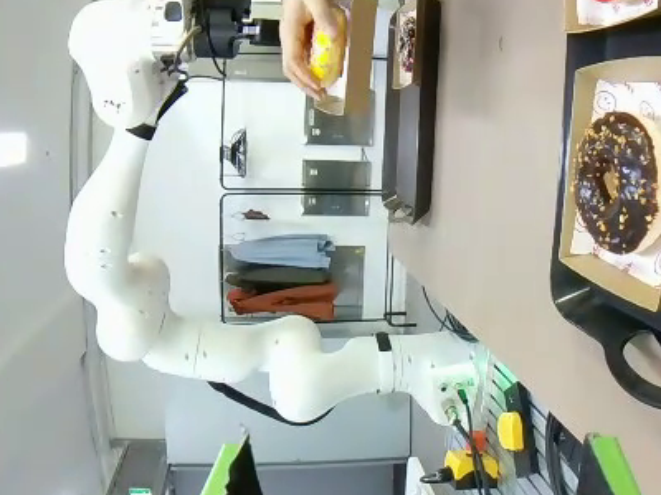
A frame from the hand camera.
Seen from the camera, which is farther off, point (66, 98) or point (245, 254)? -> point (245, 254)
I'd like the distance from the camera to point (420, 134). (Unit: feet) -> roughly 3.0 feet
Can you estimate how far point (336, 175) is from point (579, 101) (feet)? -> roughly 14.5 feet
Camera-to-point (349, 213) range (feet)? -> roughly 15.8 feet
Verify: point (96, 132) has smaller depth from the camera than point (579, 101). -> no
